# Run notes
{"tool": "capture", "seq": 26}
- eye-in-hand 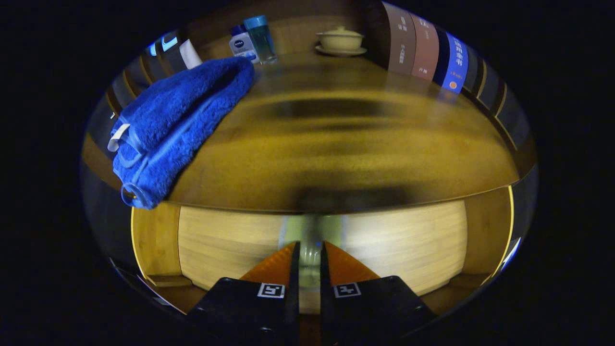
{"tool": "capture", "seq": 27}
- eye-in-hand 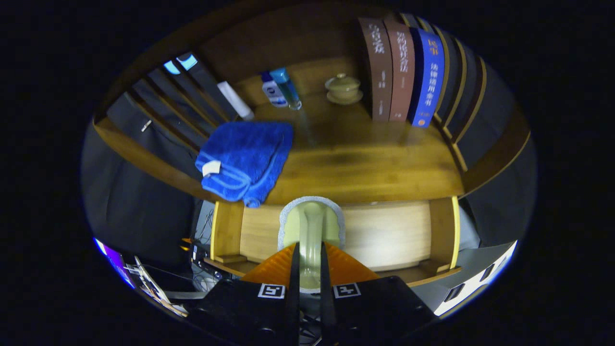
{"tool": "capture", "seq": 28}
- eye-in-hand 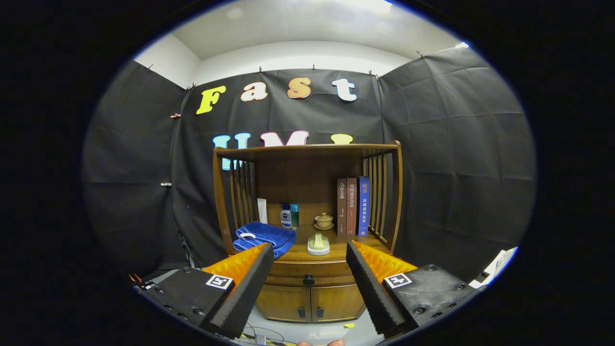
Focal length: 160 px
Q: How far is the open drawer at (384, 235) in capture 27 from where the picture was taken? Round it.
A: 12 inches
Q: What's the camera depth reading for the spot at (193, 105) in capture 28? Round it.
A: 40 inches
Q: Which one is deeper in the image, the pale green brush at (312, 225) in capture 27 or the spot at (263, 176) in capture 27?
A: the spot at (263, 176) in capture 27
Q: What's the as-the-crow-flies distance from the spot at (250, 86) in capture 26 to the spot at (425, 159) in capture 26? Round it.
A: 7 inches
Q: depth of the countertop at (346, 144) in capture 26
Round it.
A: 4 inches
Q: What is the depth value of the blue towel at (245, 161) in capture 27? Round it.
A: 10 inches
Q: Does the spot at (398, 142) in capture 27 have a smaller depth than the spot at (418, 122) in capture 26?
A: no
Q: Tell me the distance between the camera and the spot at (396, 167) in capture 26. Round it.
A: 3 inches
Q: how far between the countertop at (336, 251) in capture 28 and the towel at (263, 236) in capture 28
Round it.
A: 10 inches
